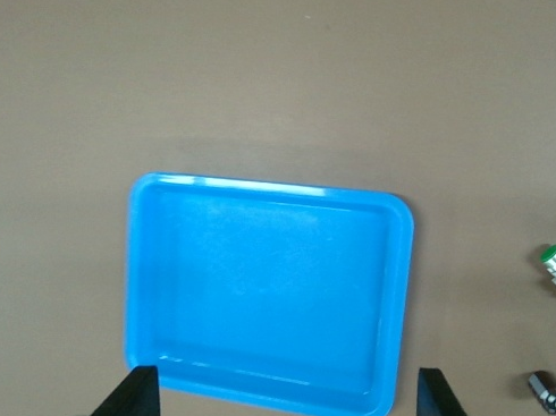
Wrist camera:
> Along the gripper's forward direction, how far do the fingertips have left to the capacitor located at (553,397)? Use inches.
10.4in in the pointing direction.
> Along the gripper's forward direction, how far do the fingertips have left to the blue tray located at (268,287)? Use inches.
14.3in in the pointing direction.
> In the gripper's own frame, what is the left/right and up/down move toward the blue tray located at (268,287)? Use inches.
Shift 1.9in left and 1.7in down.
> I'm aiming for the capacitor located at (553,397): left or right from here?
Right.
